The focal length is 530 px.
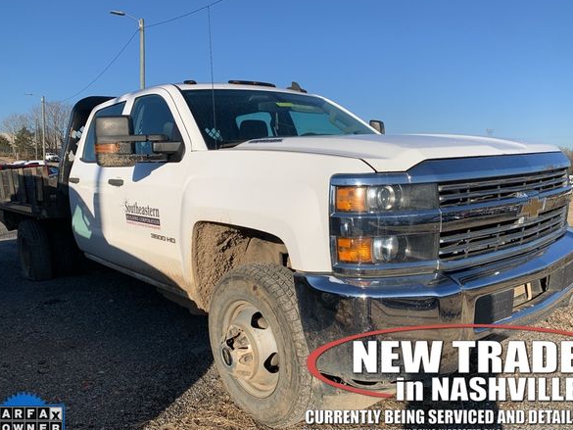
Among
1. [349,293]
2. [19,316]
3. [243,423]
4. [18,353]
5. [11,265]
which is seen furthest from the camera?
[11,265]

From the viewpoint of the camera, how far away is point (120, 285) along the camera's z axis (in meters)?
6.08

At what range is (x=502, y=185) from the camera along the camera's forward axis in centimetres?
267

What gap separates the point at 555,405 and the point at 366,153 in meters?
1.89

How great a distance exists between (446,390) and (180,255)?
1.84 metres

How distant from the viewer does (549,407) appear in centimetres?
298

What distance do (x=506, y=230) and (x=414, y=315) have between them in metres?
0.80

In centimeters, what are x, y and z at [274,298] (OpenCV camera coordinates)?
(-6, 41, 258)

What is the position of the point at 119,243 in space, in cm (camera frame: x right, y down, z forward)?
(-139, 24, 439)

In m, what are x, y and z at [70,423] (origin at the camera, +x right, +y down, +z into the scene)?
(-1.19, 1.15, 2.91)

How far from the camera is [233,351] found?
289cm

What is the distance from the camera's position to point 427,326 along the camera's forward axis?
2.25 m

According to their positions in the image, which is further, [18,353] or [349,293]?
[18,353]

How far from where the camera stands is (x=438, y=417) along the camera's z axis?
114 inches

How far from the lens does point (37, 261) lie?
6.14 metres

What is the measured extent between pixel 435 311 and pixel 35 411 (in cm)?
232

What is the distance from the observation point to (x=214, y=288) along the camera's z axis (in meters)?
3.10

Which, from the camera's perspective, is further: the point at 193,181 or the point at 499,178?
the point at 193,181

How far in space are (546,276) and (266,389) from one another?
1.61 metres

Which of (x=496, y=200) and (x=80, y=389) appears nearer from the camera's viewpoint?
(x=496, y=200)

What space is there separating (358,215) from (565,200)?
182 cm

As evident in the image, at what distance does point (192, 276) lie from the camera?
3.43 m

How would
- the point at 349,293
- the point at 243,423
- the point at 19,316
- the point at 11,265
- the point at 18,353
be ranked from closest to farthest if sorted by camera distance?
the point at 349,293, the point at 243,423, the point at 18,353, the point at 19,316, the point at 11,265
